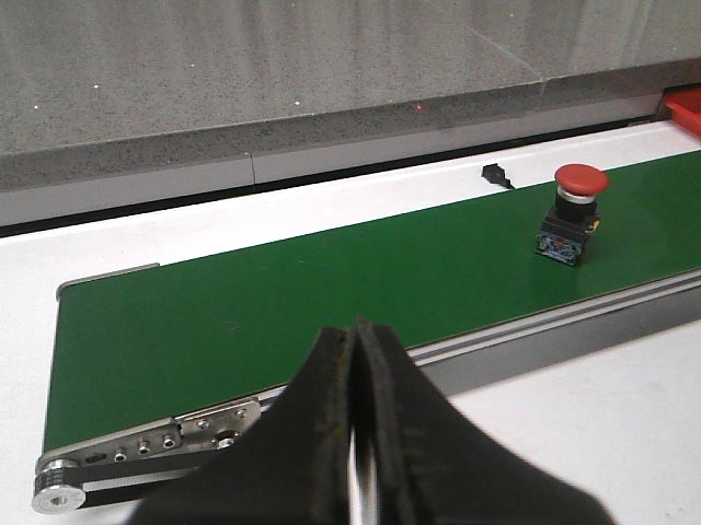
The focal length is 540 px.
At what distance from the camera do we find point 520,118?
2.335ft

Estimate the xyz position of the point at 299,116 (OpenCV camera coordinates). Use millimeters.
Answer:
(-58, -138, 605)

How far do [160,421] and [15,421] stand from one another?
0.539ft

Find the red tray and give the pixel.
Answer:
(686,108)

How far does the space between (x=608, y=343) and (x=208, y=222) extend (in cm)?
42.3

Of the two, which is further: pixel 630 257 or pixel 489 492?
pixel 630 257

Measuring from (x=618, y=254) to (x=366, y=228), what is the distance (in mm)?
214

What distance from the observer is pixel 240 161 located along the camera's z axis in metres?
0.63

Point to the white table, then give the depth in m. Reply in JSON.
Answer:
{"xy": [612, 416], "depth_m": 0.414}

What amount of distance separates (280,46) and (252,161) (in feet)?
0.79

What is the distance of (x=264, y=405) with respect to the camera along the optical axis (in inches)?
14.16

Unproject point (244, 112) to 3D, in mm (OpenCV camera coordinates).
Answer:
(-121, -143, 610)

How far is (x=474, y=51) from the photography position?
0.75m

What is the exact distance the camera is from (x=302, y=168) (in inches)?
26.00

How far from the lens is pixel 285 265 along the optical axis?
0.45 metres

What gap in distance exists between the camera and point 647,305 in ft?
1.46

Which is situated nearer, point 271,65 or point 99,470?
point 99,470

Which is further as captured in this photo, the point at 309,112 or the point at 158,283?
the point at 309,112

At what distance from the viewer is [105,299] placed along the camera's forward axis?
422mm
